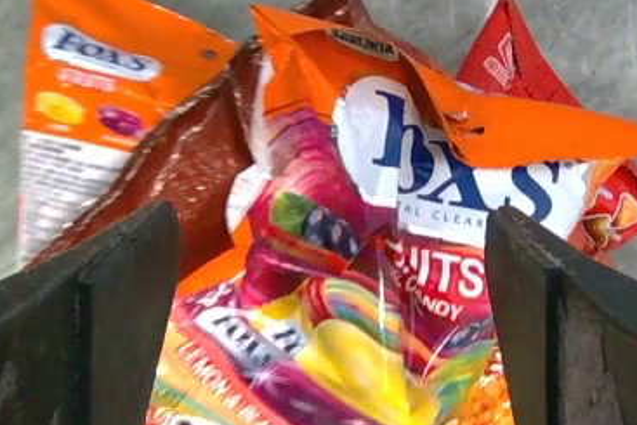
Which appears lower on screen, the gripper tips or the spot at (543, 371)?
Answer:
The spot at (543, 371)
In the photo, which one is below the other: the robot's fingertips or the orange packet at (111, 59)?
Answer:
The robot's fingertips
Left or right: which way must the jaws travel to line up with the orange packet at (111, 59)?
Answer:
Left
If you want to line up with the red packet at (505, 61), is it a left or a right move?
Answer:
Right
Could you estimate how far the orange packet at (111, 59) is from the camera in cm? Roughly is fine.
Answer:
24 cm
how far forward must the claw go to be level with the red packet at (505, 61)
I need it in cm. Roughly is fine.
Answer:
10 cm
